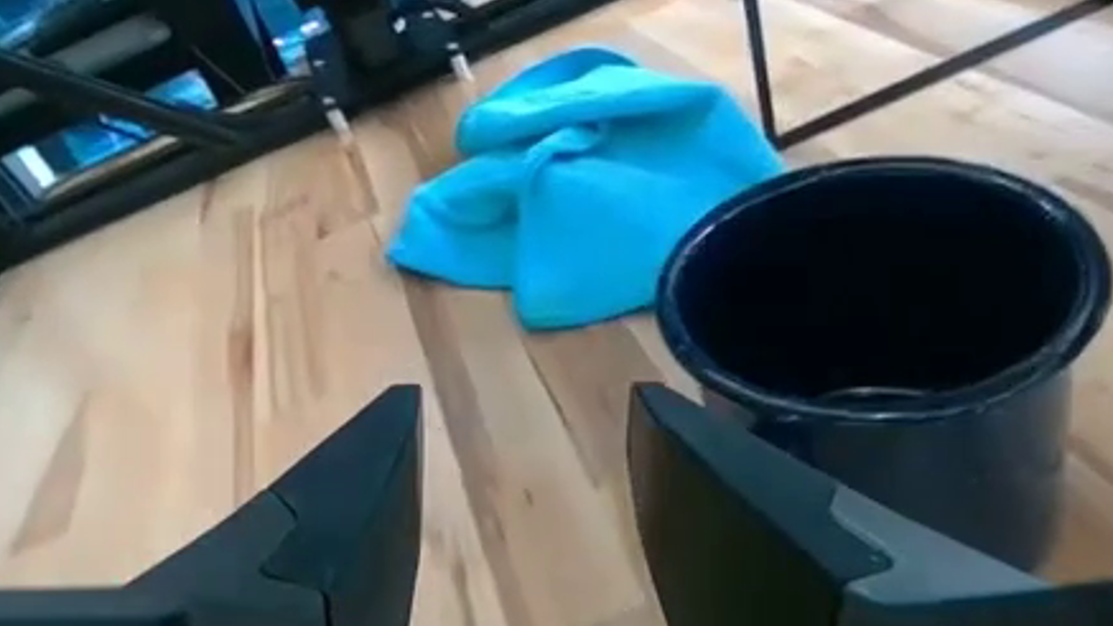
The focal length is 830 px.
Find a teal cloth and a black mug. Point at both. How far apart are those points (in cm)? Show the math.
Teal cloth: at (607, 146), depth ≈ 45.6 cm
Black mug: at (890, 286), depth ≈ 25.2 cm
Offset in the image plane ≈ 9.0 cm
Depth offset = 45.6 - 25.2 = 20.4 cm
Total distance = sqrt(offset in the image plane^2 + depth offset^2) = sqrt(9.0^2 + 20.4^2) = 22.3 cm
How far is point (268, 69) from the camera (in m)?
1.005
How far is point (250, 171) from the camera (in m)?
0.671
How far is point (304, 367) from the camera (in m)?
0.422
